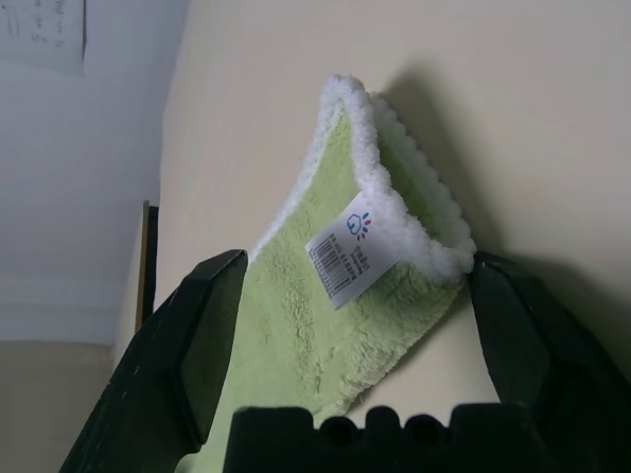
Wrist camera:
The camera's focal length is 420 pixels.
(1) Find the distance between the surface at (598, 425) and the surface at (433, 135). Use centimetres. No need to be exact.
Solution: Approx. 12 cm.
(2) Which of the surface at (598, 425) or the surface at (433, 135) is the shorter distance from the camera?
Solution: The surface at (598, 425).
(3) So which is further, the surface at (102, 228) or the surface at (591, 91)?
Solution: The surface at (102, 228).
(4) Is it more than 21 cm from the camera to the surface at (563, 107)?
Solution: No.
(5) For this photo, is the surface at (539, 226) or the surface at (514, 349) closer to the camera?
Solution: The surface at (514, 349).
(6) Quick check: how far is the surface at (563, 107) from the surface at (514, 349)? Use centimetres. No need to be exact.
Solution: Approx. 7 cm.
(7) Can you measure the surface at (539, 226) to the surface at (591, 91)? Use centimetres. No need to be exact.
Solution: Approx. 4 cm.
